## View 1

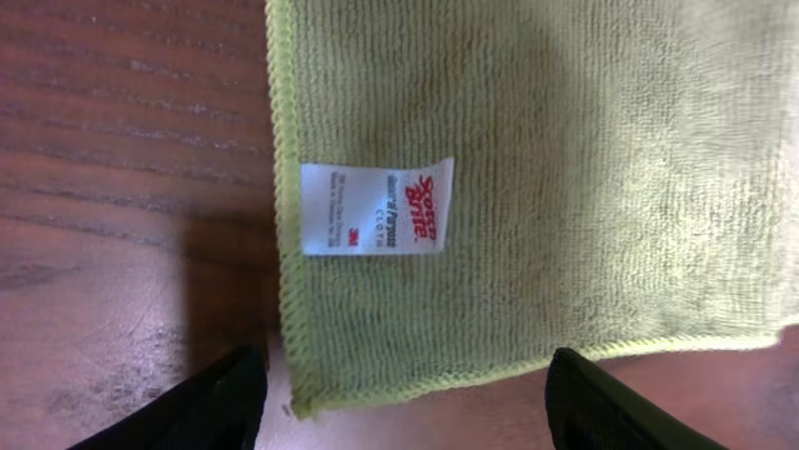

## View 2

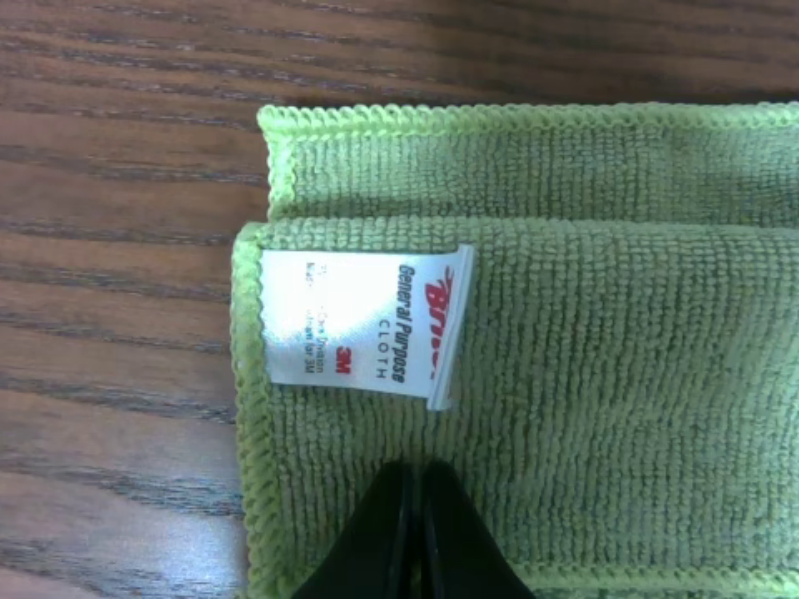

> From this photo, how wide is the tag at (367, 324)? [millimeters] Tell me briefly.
About 22 millimetres across.
